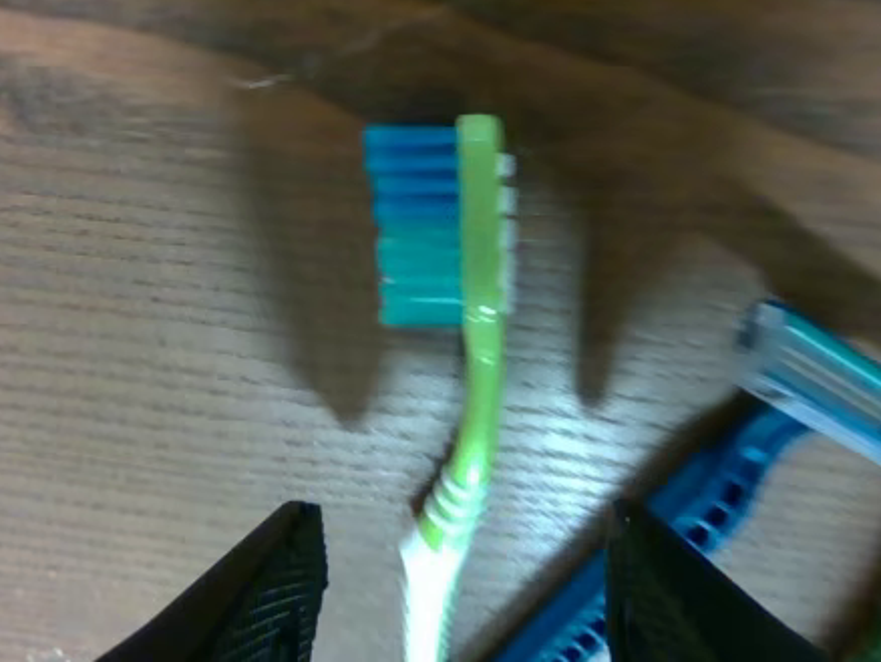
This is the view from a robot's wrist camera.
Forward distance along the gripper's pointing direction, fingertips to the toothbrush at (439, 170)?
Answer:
1.4 cm
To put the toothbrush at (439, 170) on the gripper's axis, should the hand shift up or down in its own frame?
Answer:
up
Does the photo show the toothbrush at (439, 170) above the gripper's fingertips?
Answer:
yes
